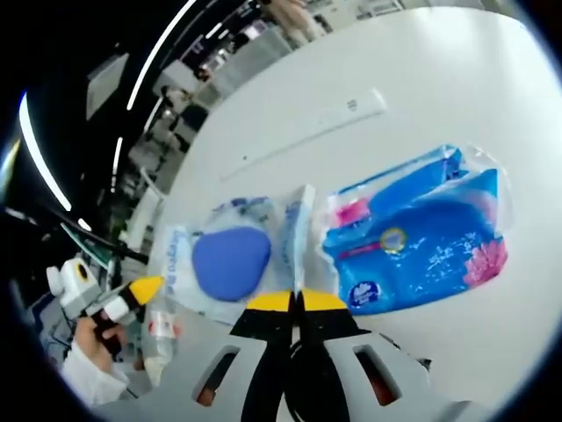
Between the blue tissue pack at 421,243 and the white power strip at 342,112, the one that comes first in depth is the blue tissue pack.
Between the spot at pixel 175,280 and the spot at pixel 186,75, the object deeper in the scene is the spot at pixel 186,75.
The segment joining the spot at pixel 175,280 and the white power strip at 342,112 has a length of 12.1in.
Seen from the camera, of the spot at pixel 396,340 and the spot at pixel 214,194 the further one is the spot at pixel 214,194.
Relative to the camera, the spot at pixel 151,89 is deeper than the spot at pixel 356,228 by 101.2in.
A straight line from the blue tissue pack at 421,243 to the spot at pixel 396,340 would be 2.7in long.
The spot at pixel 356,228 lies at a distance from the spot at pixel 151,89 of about 192.8in.
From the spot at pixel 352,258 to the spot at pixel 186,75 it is 172.0in.
